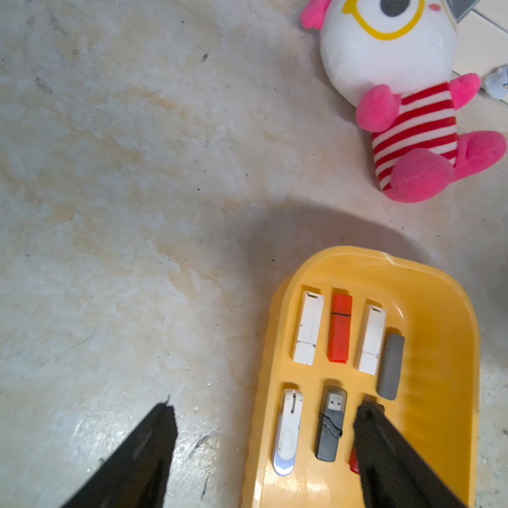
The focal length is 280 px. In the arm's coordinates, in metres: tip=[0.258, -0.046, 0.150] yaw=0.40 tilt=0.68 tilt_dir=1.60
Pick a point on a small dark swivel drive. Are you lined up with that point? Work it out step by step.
Small dark swivel drive: at (335, 397)
Spot straight below the gripper: (223, 351)
Error right in the picture ≈ 0.092 m
Error up in the picture ≈ -0.038 m
Picture right, in the arm's axes = (cos(yaw), sin(yaw)) = (cos(0.40), sin(0.40)) = (0.921, 0.389)
Picture up, in the arm's axes = (-sin(yaw), cos(yaw)) = (-0.389, 0.921)
Move = error right * picture right + error up * picture up = 0.092 * (0.921, 0.389) + (-0.038) * (-0.389, 0.921) = (0.100, 0.001) m
Target = tip + move = (0.258, -0.046) + (0.100, 0.001) = (0.358, -0.045) m
Distance to move = sqrt(0.100^2 + 0.001^2) = 0.100 m
Lined up (within 0.02 m)? 0.100 >= 0.02, so no
